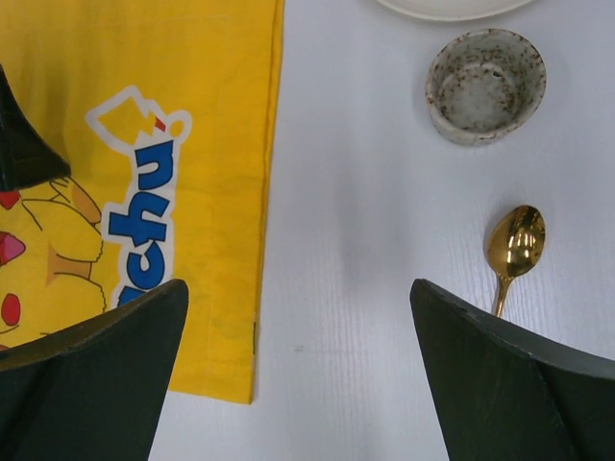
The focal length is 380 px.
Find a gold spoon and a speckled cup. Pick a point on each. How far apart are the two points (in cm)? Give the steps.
Gold spoon: at (514, 245), depth ≈ 24.8 cm
Speckled cup: at (485, 85), depth ≈ 26.9 cm
Gap across the image ≈ 11.5 cm
Depth gap = 26.9 - 24.8 = 2.1 cm
Distance = sqrt(gap across the image^2 + depth gap^2) = sqrt(11.5^2 + 2.1^2) = 11.7 cm
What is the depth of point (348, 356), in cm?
30.0
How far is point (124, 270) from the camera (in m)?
0.36
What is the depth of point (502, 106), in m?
0.27
